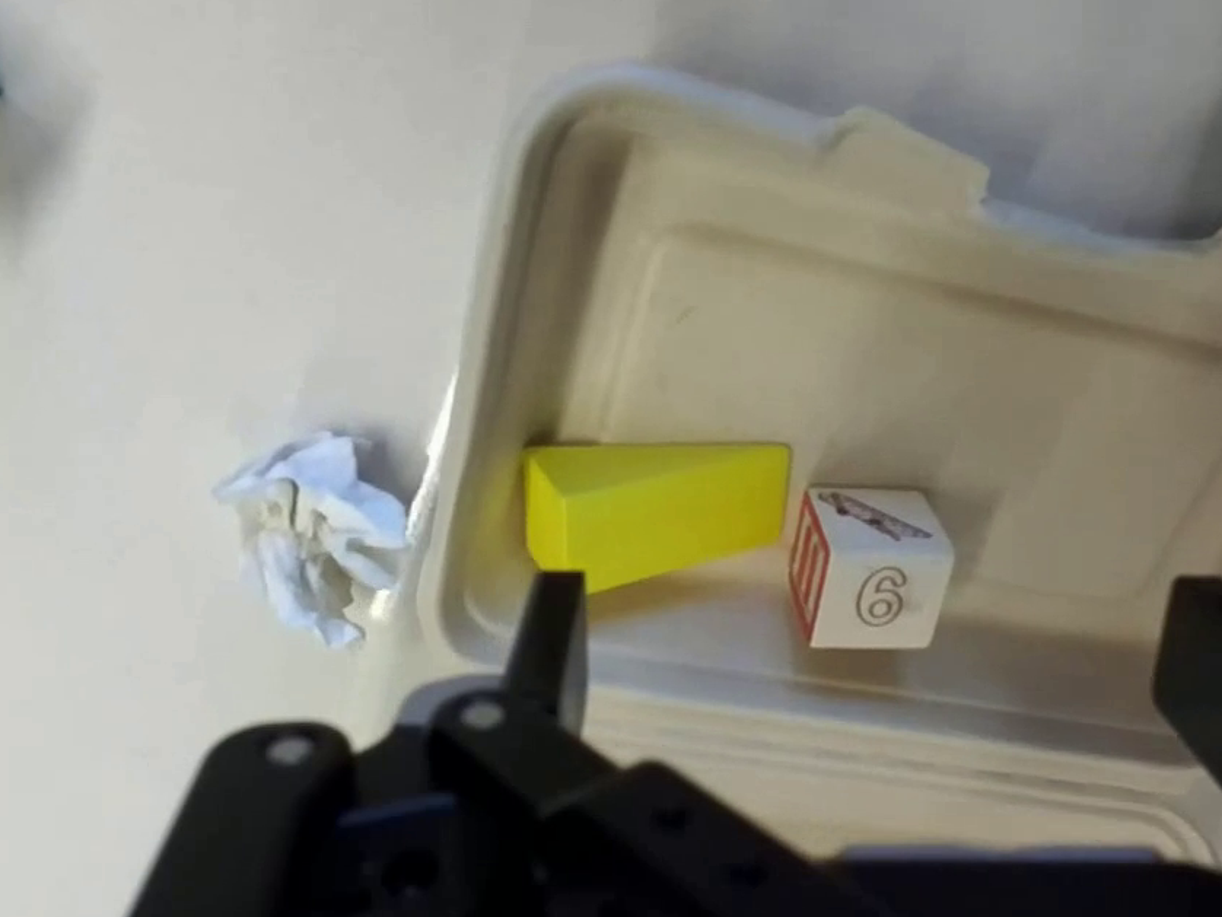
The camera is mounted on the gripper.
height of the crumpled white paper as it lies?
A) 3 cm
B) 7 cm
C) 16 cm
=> A
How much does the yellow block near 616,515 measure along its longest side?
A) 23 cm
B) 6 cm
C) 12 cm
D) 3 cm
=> B
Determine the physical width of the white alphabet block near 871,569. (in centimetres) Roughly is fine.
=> 4 cm
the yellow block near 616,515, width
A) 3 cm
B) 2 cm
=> A
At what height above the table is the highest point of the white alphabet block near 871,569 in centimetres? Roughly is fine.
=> 4 cm
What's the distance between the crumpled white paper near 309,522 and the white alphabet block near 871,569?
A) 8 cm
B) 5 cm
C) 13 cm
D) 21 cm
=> C
